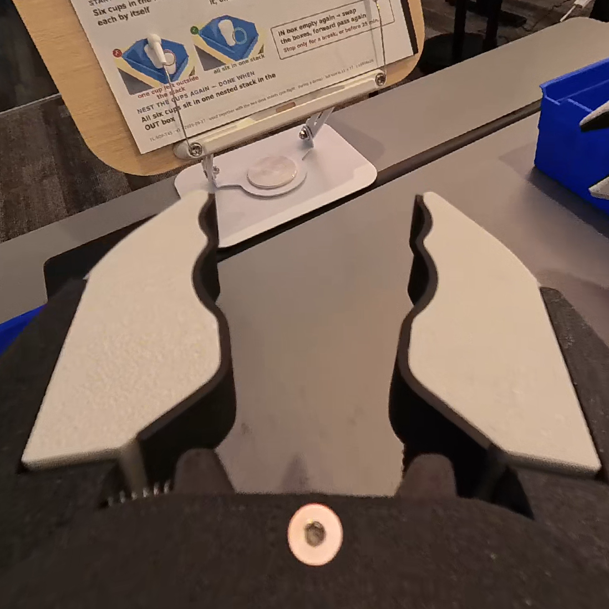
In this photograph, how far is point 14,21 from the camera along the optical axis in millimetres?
3312

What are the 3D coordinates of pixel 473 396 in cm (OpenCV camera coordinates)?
(2.6, 1.3, 7.2)

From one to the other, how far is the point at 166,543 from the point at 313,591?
0.016 meters

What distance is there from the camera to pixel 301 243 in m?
0.476

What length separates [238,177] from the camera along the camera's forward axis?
1.780ft

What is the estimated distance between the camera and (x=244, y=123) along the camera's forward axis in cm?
36.9

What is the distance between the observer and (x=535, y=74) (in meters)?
0.614

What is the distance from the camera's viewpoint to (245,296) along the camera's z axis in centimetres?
44.5

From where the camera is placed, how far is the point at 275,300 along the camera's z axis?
0.438 meters

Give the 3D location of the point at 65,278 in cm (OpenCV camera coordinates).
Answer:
(-25.5, -3.4, 48.9)

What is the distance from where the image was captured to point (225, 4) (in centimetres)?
33.2

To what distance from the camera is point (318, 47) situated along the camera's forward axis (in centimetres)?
37.2

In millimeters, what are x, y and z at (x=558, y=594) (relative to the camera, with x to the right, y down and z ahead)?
(26, 28, 51)
